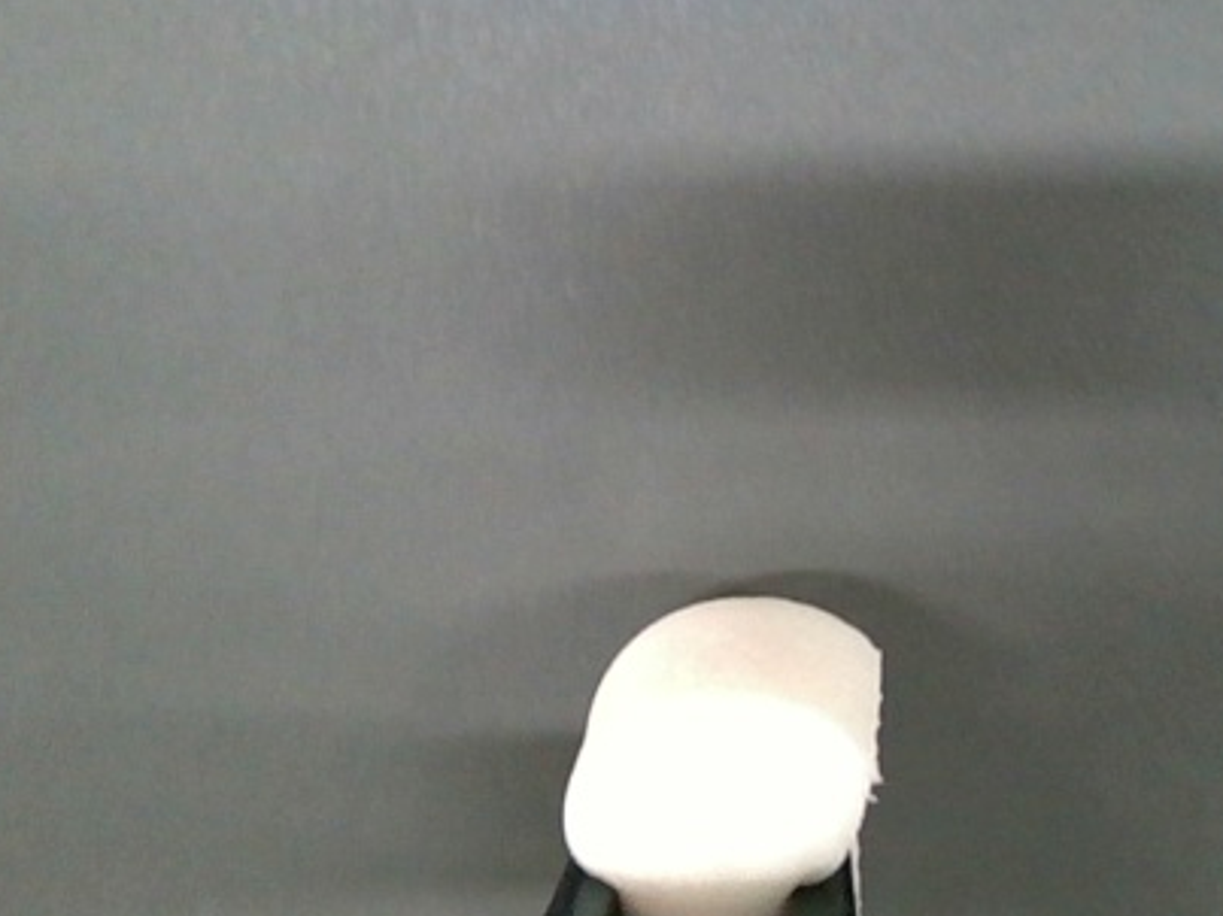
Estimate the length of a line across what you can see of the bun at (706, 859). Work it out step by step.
True size ≈ 3.7 cm
Edge pixels: (563, 836), (856, 883)
Size in pixels = √((856 - 563)² + (883 - 836)²) = 297 px
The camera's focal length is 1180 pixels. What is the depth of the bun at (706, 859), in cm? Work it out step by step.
Depth = focal length · true size / size in pixels = 1180 · 3.7 / 297 = 14.7 cm
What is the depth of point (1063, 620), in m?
0.176
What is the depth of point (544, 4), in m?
0.148
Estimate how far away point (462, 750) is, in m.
0.185
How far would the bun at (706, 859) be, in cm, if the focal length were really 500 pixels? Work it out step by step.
Depth = focal length · true size / size in pixels = 500 · 3.7 / 297 = 6.2 cm
